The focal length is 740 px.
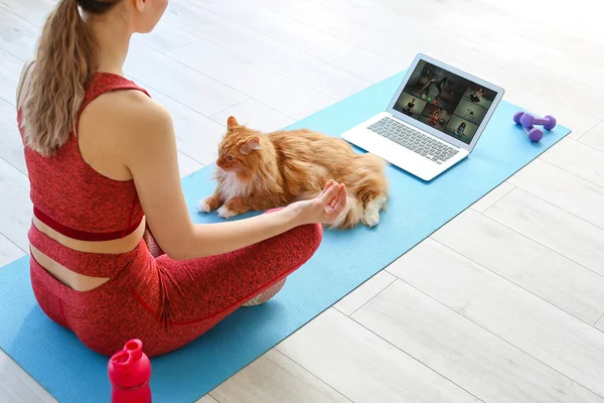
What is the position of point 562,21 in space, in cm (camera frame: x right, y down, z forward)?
(130, -90, 368)

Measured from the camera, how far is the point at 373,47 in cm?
328

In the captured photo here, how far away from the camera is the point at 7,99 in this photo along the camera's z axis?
2.65m

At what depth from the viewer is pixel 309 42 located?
3.25m

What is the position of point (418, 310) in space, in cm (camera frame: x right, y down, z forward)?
(31, 29, 193)

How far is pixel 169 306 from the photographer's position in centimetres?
159

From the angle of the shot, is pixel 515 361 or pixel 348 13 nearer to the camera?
pixel 515 361

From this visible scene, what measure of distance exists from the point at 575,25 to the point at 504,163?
1480 mm

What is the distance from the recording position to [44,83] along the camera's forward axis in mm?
1284

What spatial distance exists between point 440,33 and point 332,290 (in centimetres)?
190

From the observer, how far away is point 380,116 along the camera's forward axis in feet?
8.77

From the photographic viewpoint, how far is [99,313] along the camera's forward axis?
1.53 m

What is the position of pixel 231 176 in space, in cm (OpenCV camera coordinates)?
(-21, -7, 214)

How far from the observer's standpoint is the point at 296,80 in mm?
2963

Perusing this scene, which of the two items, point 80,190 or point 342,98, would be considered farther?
point 342,98

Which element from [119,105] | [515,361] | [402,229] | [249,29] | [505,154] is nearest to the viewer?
[119,105]

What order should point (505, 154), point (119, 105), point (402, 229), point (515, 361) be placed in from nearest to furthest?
point (119, 105) < point (515, 361) < point (402, 229) < point (505, 154)

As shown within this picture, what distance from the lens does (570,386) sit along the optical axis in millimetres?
1755

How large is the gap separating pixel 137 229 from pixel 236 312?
45 centimetres

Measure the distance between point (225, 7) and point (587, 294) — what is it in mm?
2178

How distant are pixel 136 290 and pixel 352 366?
554 mm

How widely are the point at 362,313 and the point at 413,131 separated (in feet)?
2.97
